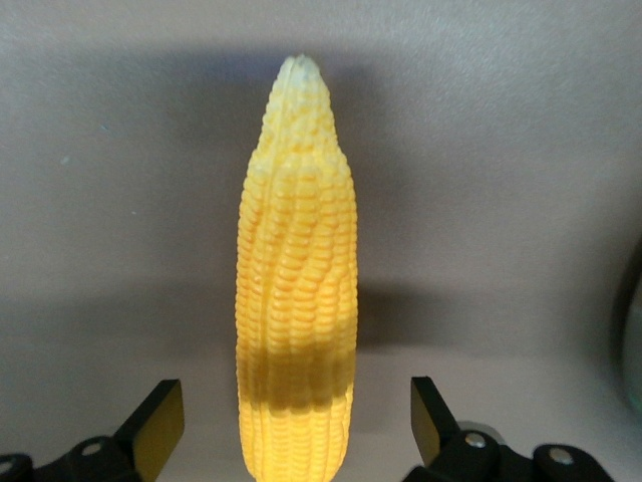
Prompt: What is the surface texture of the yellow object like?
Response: It is bumpy, with rows of small kernels running along its length.

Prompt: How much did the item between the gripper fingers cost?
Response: I can't tell its price from the photo.

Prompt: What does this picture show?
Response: A yellow ear of corn lies on a plain grey surface, with two dark gripper fingers at the bottom and part of a dark-rimmed object at the right edge.

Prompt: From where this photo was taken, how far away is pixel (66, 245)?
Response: 16.9 cm.

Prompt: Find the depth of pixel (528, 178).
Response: 14.7 cm.

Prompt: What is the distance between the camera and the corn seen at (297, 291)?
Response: 12.8 cm.

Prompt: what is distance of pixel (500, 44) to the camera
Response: 13.0 cm.

